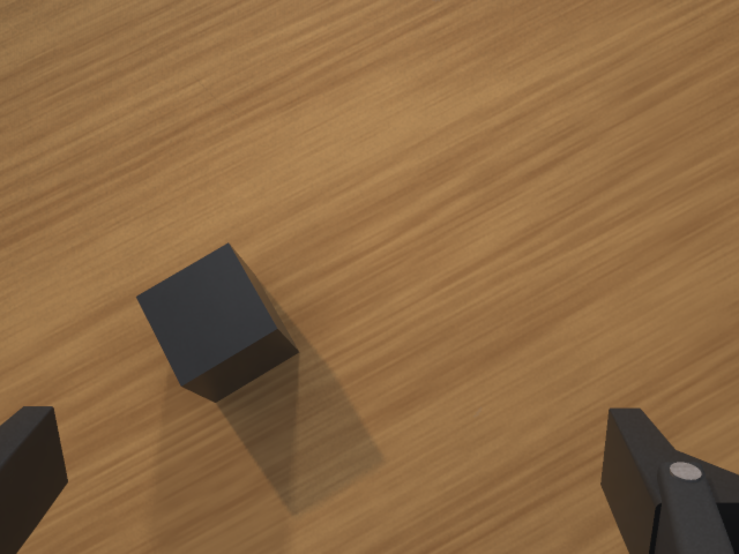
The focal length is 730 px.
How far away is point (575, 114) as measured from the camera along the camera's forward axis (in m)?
0.231

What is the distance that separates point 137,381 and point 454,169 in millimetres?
116

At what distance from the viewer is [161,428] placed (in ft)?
0.704

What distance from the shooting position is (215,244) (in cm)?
23.1

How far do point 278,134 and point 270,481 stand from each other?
0.110m

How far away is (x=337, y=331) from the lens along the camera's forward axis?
218mm

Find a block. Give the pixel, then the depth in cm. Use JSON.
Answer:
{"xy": [216, 324], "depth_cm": 19.2}

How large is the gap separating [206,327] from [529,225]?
100 mm

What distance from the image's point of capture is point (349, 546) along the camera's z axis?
0.198 meters

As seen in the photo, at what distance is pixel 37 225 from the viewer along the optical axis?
9.45 inches

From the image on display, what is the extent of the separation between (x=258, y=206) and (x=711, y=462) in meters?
0.152

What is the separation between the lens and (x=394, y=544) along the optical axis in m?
0.197

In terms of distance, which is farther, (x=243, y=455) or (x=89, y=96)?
(x=89, y=96)

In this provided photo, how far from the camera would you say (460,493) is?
199mm

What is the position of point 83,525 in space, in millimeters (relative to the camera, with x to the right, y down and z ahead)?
(-80, 70, 208)

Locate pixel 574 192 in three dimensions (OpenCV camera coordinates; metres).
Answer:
(0.063, -0.026, 0.223)

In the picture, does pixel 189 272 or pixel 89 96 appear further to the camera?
pixel 89 96
